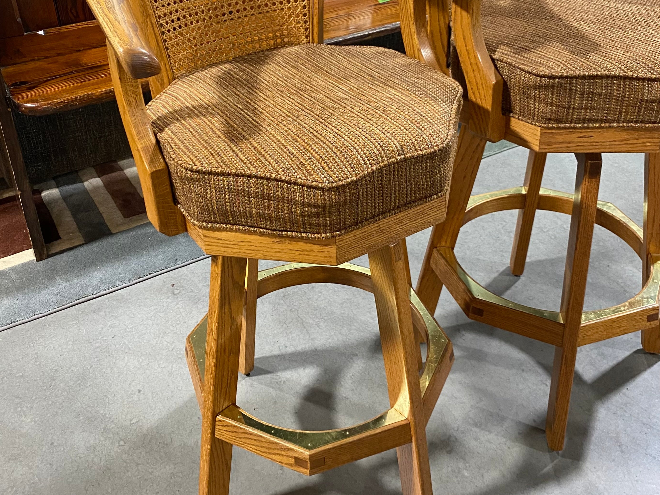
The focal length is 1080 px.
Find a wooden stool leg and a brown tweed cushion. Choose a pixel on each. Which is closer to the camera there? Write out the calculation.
Wooden stool leg: pixel (573, 293), depth: about 189.1 cm
Brown tweed cushion: pixel (307, 138), depth: about 157.6 cm
Compare the depths: 157.6 < 189.1
Answer: brown tweed cushion
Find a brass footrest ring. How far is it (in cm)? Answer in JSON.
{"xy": [338, 438], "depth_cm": 170.3}
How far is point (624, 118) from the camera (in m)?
1.72
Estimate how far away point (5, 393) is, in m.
2.13
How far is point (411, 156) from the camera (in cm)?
155.1
